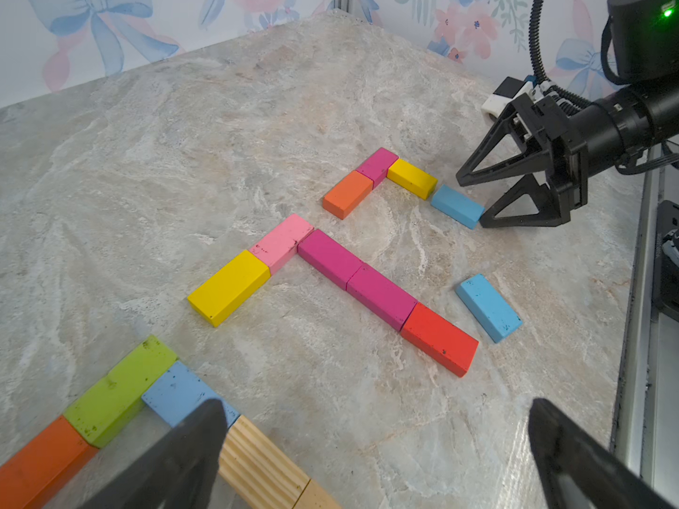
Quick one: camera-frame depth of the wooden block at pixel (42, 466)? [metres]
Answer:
0.18
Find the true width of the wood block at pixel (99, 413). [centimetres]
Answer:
3
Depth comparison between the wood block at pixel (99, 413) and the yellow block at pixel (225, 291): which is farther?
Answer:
yellow block
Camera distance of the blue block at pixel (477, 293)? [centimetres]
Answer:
30
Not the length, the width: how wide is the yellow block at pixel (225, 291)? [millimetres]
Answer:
33
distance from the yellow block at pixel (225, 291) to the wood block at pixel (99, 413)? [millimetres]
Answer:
101
